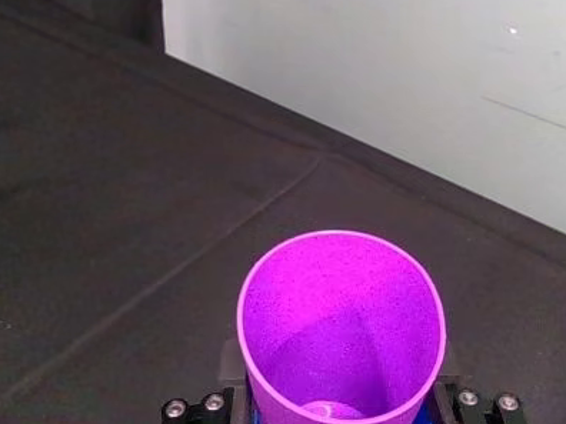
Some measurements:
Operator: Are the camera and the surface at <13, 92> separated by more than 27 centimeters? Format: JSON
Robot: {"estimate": true}
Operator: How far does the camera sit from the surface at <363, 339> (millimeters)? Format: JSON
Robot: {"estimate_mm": 187}
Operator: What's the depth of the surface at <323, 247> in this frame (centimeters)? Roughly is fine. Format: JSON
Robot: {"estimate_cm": 17}
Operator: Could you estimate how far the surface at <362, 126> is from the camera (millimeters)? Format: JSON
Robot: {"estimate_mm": 820}
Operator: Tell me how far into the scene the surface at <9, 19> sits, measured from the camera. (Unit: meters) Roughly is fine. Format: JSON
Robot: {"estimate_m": 0.65}
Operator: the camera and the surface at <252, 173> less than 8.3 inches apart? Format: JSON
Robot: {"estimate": false}
